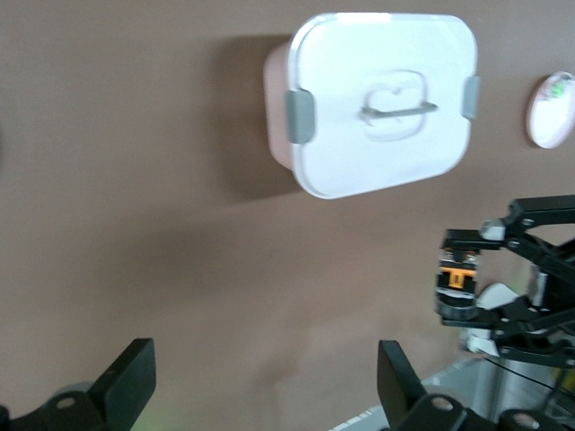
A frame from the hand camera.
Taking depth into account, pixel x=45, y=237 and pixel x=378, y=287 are 650 millimeters apart.
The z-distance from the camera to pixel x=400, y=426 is 91 millimeters.
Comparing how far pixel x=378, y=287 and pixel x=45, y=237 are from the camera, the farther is pixel x=378, y=287.
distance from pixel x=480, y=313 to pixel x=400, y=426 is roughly 266 millimeters
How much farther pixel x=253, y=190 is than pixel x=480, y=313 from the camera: 327 millimeters.
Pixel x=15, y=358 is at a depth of 547 millimeters.
